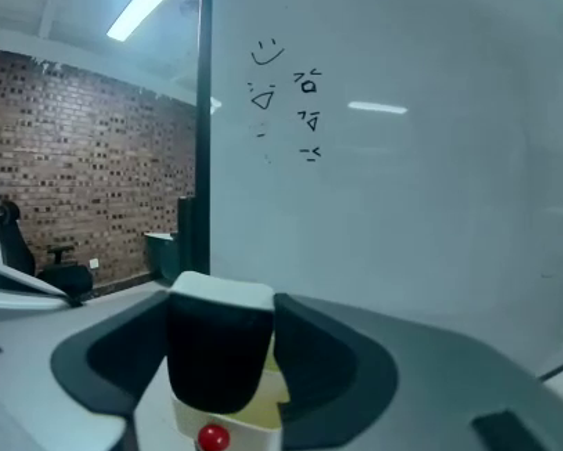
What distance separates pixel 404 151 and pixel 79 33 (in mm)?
2828

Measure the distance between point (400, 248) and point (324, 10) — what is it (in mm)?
296

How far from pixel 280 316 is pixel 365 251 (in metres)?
0.160

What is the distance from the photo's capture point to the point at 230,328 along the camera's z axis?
9.5 centimetres

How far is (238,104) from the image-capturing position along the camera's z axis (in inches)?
8.57

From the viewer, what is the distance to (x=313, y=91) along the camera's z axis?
0.208m

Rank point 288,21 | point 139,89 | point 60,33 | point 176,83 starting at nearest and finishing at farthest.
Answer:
1. point 288,21
2. point 60,33
3. point 139,89
4. point 176,83

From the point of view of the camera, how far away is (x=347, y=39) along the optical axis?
0.192 metres

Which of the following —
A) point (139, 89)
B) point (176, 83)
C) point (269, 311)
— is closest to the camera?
point (269, 311)

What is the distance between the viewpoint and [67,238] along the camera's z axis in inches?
53.91

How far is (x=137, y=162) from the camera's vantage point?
6.545 ft

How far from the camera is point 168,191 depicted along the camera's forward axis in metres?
2.454

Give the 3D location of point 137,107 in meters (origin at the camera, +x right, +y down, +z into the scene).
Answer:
(-1.704, -1.419, 1.862)

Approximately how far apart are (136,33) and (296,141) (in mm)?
2628

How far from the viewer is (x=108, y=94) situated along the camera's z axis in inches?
58.96

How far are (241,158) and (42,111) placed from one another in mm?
2400

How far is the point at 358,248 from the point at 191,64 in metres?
3.146

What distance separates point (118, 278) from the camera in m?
1.919

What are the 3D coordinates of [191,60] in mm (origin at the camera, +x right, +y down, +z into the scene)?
(-1090, -2176, 2034)

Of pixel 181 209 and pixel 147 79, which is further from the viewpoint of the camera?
pixel 147 79

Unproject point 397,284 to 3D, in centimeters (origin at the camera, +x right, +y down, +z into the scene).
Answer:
(12.9, 6.6, 23.0)

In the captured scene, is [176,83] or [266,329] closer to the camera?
[266,329]

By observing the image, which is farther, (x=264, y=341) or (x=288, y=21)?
(x=288, y=21)
